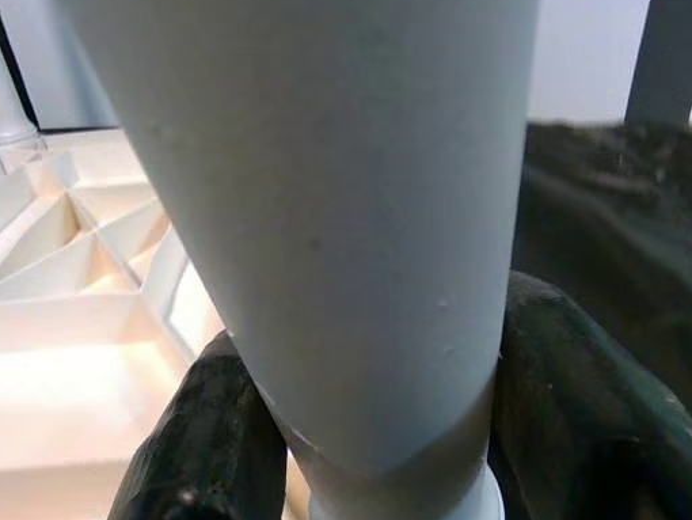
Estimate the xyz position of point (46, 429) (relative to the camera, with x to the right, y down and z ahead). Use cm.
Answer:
(-12.2, 6.9, 22.0)

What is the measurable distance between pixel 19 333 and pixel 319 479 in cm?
26.1

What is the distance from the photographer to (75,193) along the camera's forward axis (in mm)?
433

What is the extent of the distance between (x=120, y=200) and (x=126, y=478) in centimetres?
38.7

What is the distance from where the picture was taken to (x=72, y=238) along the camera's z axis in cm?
37.4

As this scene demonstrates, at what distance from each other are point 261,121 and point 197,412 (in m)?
0.034

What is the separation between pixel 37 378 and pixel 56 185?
25.6 cm

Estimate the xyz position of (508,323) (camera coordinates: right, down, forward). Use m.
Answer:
(0.020, 0.008, 0.070)

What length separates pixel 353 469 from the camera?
6.8 centimetres

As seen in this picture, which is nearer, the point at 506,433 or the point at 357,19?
the point at 357,19

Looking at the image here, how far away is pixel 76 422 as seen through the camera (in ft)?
0.731

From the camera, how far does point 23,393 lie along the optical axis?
242mm

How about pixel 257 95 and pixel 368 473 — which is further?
pixel 368 473

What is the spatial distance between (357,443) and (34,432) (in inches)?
8.17

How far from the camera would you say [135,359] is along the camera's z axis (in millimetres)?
256

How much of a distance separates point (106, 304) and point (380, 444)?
271 millimetres

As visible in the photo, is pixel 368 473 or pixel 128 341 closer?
pixel 368 473

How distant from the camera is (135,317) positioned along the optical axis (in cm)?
28.7

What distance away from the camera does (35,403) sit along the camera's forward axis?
0.236m

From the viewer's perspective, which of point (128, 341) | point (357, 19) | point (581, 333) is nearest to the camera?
point (357, 19)

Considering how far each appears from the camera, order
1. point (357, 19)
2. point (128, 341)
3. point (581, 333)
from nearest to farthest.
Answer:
point (357, 19)
point (581, 333)
point (128, 341)

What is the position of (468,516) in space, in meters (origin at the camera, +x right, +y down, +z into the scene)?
(0.018, 0.038, 0.083)

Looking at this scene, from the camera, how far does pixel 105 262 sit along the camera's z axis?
0.340 meters
